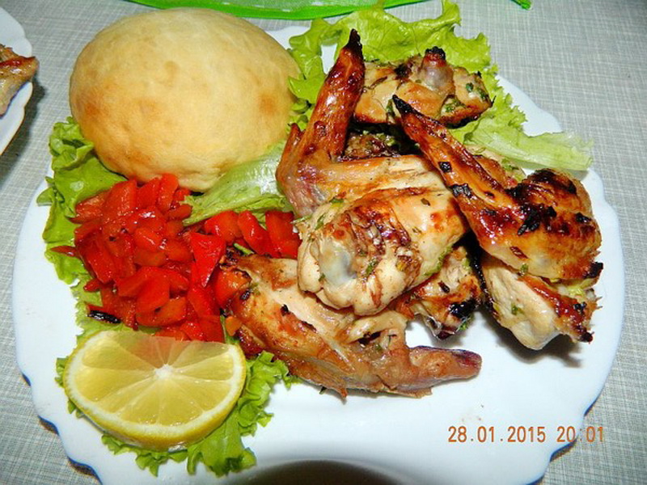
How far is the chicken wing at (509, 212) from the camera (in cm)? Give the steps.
Edge pixels: (394, 99), (592, 271)
True size ≈ 9.5 cm
Size in pixels = √((592 − 394)² + (271 − 99)²) = 262 px
Focal length ≈ 470 px
Depth = focal length × true size ÷ size in pixels = 470 × 9.5 ÷ 262 = 17.0 cm
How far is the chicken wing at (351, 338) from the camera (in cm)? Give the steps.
Edge pixels: (236, 261), (473, 377)
True size ≈ 9.8 cm
Size in pixels = √((473 − 236)² + (377 − 261)²) = 264 px
Depth = focal length × true size ÷ size in pixels = 470 × 9.8 ÷ 264 = 17.4 cm
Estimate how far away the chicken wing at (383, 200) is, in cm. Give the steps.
Edge pixels: (327, 74), (438, 269)
True size ≈ 8.8 cm
Size in pixels = √((438 − 327)² + (269 − 74)²) = 224 px
Depth = focal length × true size ÷ size in pixels = 470 × 8.8 ÷ 224 = 18.5 cm
